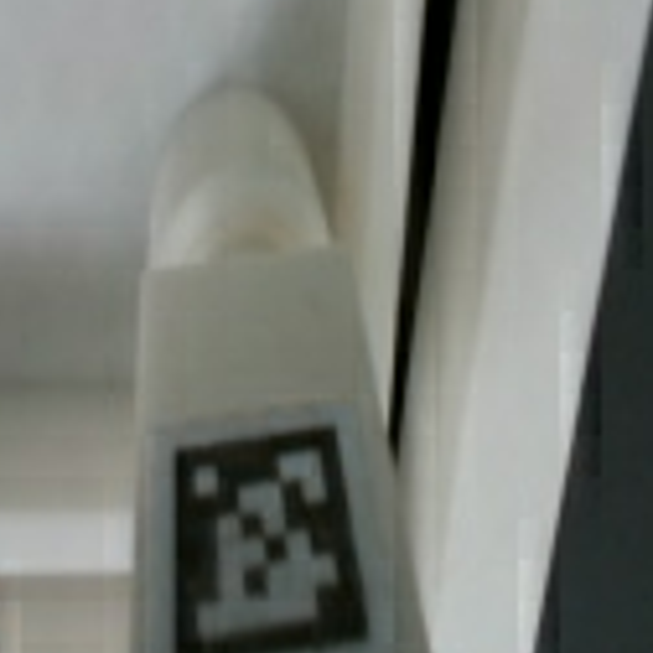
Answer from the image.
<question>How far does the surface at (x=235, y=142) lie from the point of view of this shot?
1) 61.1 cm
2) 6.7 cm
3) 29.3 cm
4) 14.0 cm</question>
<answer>4)</answer>
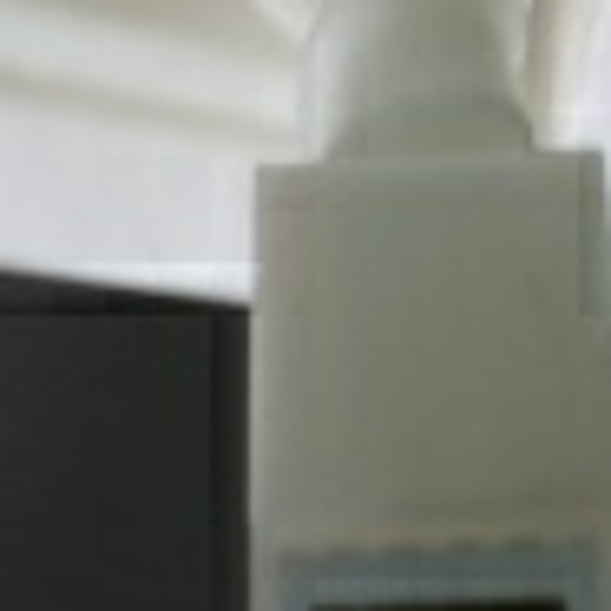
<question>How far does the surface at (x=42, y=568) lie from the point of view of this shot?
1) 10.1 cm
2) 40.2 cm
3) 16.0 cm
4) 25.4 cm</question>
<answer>4)</answer>
